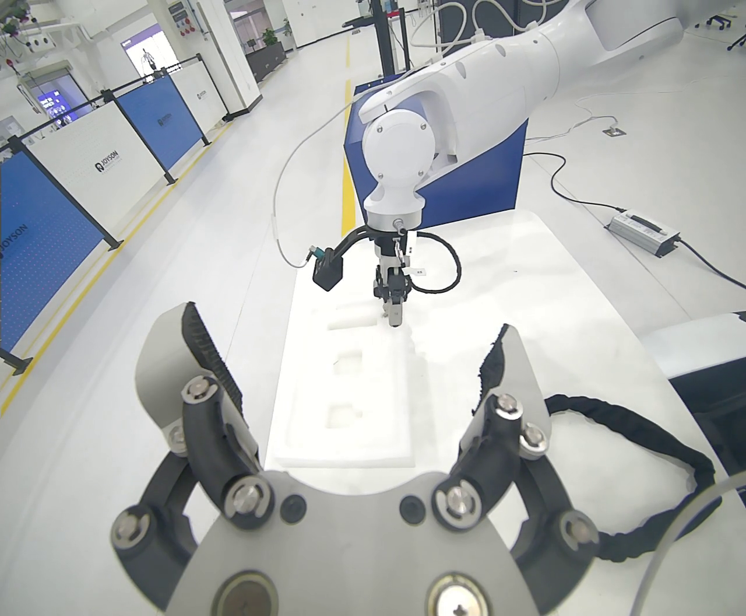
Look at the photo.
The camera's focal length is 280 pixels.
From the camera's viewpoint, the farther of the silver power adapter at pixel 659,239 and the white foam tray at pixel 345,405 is the silver power adapter.
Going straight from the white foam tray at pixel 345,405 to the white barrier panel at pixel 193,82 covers 6.289 m.
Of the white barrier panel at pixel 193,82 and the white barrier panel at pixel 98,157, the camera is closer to the white barrier panel at pixel 98,157.
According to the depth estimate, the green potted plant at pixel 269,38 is 5.666 m from the camera.
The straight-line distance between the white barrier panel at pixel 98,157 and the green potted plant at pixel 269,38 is 5.260 m.
